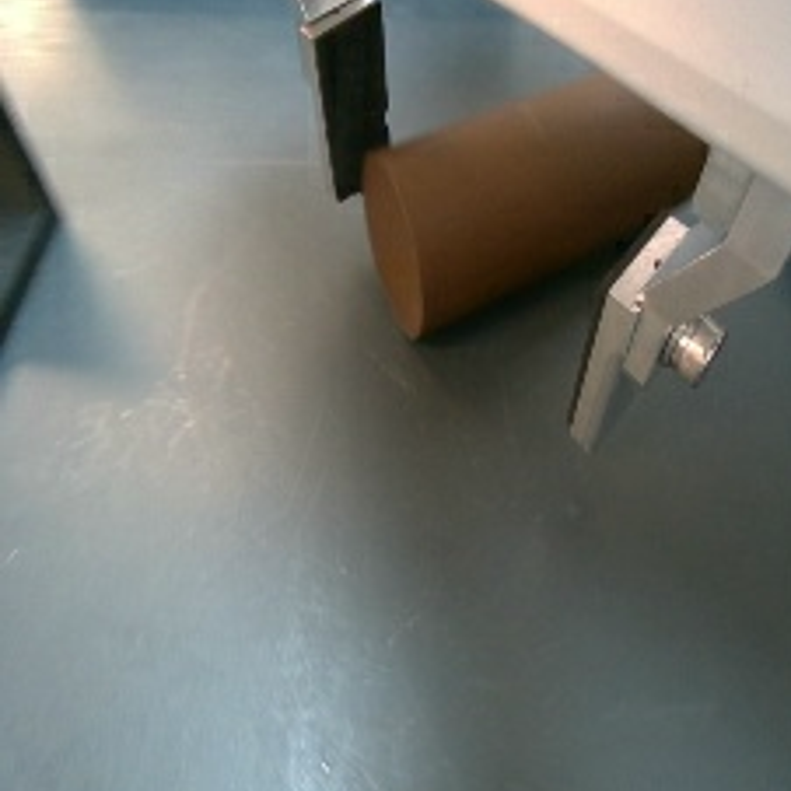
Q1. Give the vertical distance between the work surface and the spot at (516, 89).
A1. Its height is 0.0 inches.

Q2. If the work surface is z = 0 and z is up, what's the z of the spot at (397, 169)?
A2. It's 1.6 inches up.

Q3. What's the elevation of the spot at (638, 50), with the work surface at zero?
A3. Its height is 3.5 inches.

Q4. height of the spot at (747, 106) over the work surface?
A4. It's 3.6 inches up.

